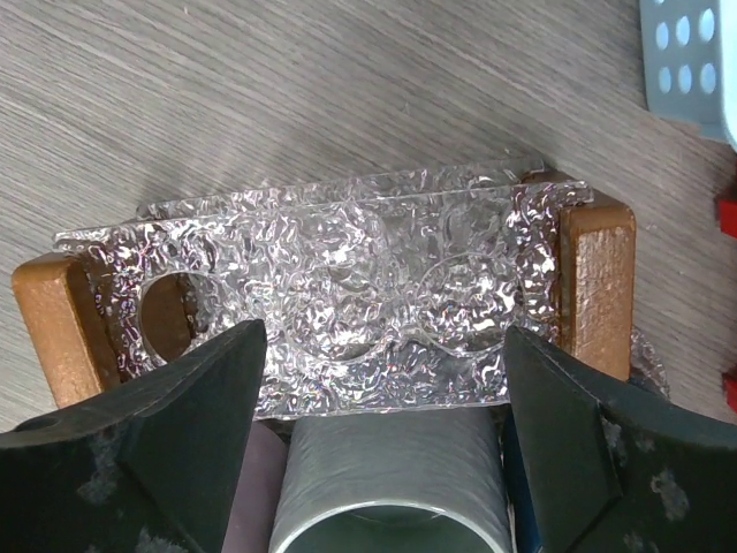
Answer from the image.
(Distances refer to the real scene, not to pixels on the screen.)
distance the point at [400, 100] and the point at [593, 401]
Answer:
6.1 inches
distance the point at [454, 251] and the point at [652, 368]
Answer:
5.6 inches
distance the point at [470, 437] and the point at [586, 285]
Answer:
3.5 inches
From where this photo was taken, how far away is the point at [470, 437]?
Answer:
7.9 inches
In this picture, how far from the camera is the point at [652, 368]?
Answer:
9.1 inches
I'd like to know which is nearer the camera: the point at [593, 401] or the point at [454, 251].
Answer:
the point at [593, 401]
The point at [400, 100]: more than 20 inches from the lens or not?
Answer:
nope
